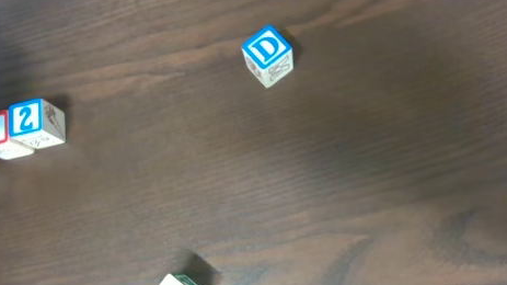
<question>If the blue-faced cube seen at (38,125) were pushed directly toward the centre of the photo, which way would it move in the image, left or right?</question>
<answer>Right.</answer>
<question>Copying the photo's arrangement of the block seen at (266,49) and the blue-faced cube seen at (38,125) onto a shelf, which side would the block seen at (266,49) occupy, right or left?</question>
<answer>Right.</answer>
